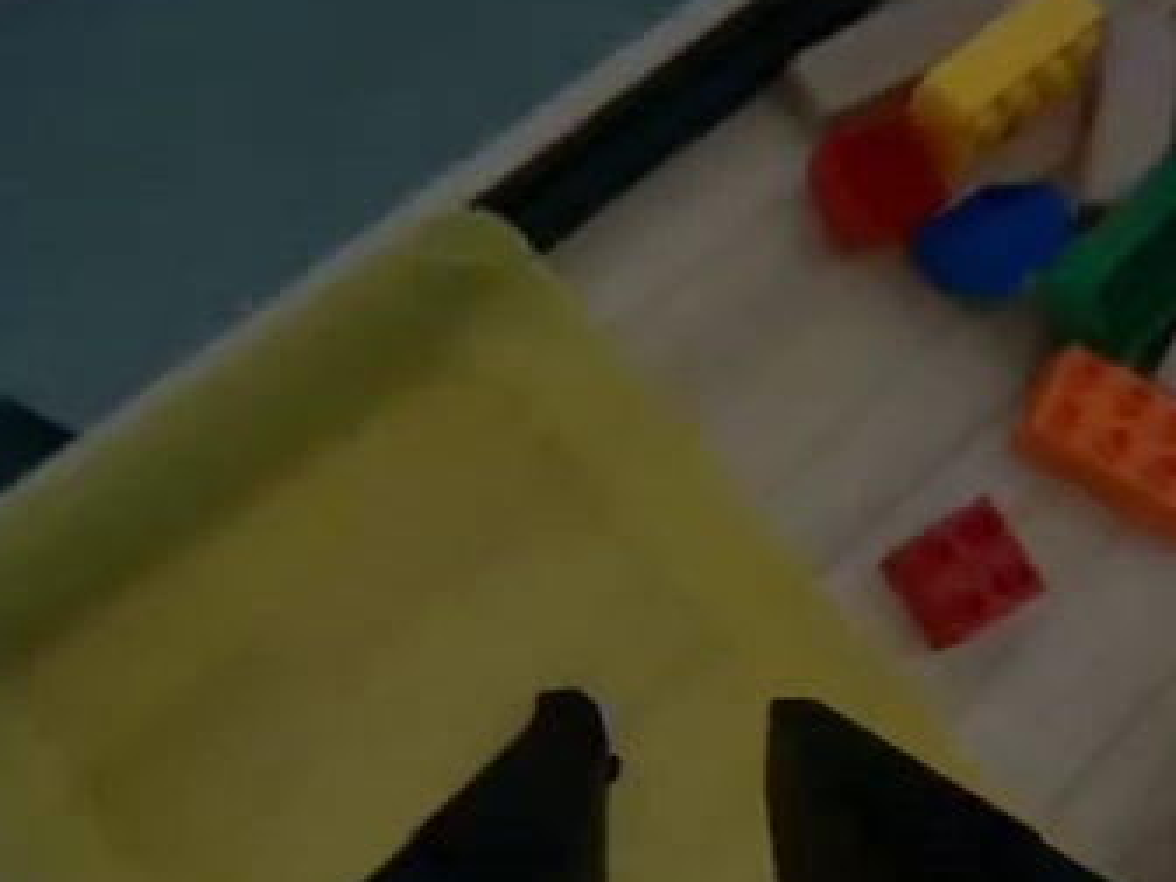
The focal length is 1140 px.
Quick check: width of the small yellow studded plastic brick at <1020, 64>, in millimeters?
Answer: approximately 29 millimeters
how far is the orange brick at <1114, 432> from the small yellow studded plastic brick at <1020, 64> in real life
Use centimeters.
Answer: approximately 11.9 centimeters
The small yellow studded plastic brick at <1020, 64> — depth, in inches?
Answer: approximately 13.7 inches
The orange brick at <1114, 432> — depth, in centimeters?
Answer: approximately 33.1 centimeters
